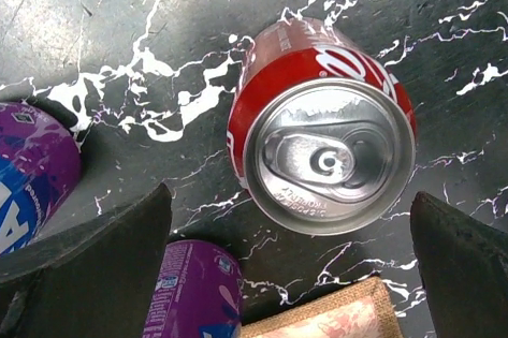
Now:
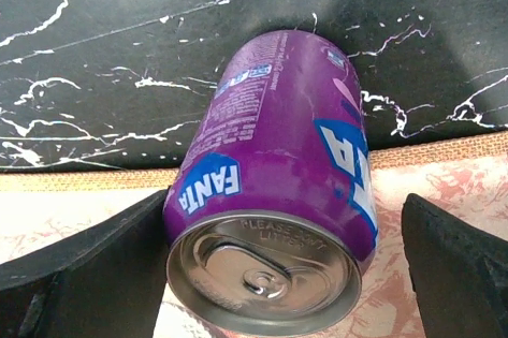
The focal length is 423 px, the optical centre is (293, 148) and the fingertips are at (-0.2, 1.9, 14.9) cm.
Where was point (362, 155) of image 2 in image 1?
out of view
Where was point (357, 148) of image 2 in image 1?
out of view
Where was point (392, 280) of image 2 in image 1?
out of view
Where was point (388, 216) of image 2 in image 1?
out of view
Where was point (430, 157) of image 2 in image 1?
[315, 311]
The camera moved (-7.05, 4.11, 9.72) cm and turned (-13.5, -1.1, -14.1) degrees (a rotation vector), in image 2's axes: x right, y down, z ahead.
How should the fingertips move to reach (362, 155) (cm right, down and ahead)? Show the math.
Same point in image 1: out of view, so can't triangulate
Estimated depth ≈ 13.5 cm
Right of the camera = (x - centre x) × depth / focal length = (362 - 293) × 13.5 / 423 = 2.2 cm
Down from the camera = (y - centre y) × depth / focal length = (155 - 148) × 13.5 / 423 = 0.2 cm
From the fingertips = (right, down, depth) - fingertips = (2.2, 0.2, 13.5) - (-0.2, 1.9, 14.9) = (2.4, -1.7, -1.4) cm
Between the fingers? no
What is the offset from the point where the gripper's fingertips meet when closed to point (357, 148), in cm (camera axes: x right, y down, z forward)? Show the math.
Same point in image 1: out of view, so can't triangulate
Estimated depth ≈ 13.3 cm
Right of the camera = (x - centre x) × depth / focal length = (357 - 293) × 13.3 / 423 = 2.0 cm
Down from the camera = (y - centre y) × depth / focal length = (148 - 148) × 13.3 / 423 = 0.0 cm
From the fingertips = (right, down, depth) - fingertips = (2.0, 0.0, 13.3) - (-0.2, 1.9, 14.9) = (2.2, -1.9, -1.6) cm
Between the fingers? no
